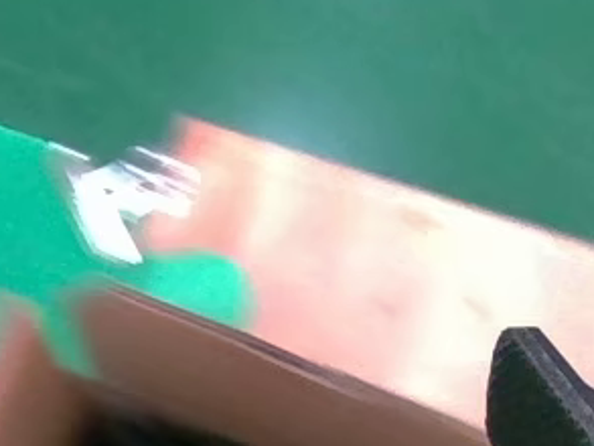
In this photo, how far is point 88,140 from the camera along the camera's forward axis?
487 millimetres

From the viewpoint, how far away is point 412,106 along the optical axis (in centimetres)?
51.4

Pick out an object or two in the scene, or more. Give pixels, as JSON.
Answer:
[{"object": "blurred carton", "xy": [349, 398]}]

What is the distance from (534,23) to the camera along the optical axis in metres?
0.54

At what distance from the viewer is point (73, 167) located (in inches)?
18.96

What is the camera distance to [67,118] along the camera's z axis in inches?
19.29

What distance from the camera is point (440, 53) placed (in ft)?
1.73
